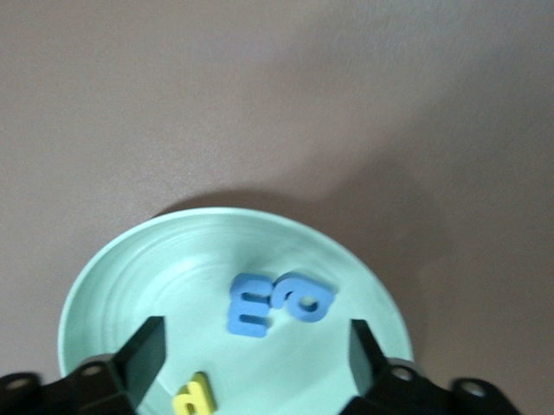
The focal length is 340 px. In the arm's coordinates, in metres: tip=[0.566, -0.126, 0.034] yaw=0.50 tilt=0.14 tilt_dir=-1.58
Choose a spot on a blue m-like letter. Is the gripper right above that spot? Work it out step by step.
Blue m-like letter: pixel (248, 304)
Spot straight below the gripper: (265, 306)
Error right in the image ~ -0.010 m
Error up in the image ~ 0.001 m
Image right, in the arm's axes = (cos(yaw), sin(yaw)) = (cos(0.50), sin(0.50)) = (0.878, 0.479)
Image up, in the arm's axes = (-sin(yaw), cos(yaw)) = (-0.479, 0.878)
Move = error right * image right + error up * image up = -0.010 * (0.878, 0.479) + 0.001 * (-0.479, 0.878) = (-0.009, -0.004) m
New position = tip + move = (0.566, -0.126) + (-0.009, -0.004) = (0.557, -0.130) m
Distance to move = sqrt((-0.009)**2 + (-0.004)**2) = 0.010 m
Lined up (within 0.02 m)? 0.010 < 0.02, so yes
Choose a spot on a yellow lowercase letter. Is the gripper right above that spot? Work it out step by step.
Yellow lowercase letter: pixel (195, 399)
Spot straight below the gripper: (265, 306)
Error right in the image ~ -0.048 m
Error up in the image ~ -0.066 m
Image right, in the arm's axes = (cos(yaw), sin(yaw)) = (cos(0.50), sin(0.50)) = (0.878, 0.479)
Image up, in the arm's axes = (-sin(yaw), cos(yaw)) = (-0.479, 0.878)
Move = error right * image right + error up * image up = -0.048 * (0.878, 0.479) + (-0.066) * (-0.479, 0.878) = (-0.011, -0.081) m
New position = tip + move = (0.566, -0.126) + (-0.011, -0.081) = (0.555, -0.207) m
Distance to move = sqrt((-0.011)**2 + (-0.081)**2) = 0.082 m
Lined up (within 0.02 m)? 0.082 >= 0.02, so no
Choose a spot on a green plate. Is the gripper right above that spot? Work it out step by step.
Green plate: pixel (131, 269)
Spot straight below the gripper: (265, 306)
Error right in the image ~ -0.079 m
Error up in the image ~ 0.023 m
Image right, in the arm's axes = (cos(yaw), sin(yaw)) = (cos(0.50), sin(0.50)) = (0.878, 0.479)
Image up, in the arm's axes = (-sin(yaw), cos(yaw)) = (-0.479, 0.878)
Move = error right * image right + error up * image up = -0.079 * (0.878, 0.479) + 0.023 * (-0.479, 0.878) = (-0.080, -0.018) m
New position = tip + move = (0.566, -0.126) + (-0.080, -0.018) = (0.486, -0.144) m
Distance to move = sqrt((-0.080)**2 + (-0.018)**2) = 0.082 m
Lined up (within 0.02 m)? 0.082 >= 0.02, so no
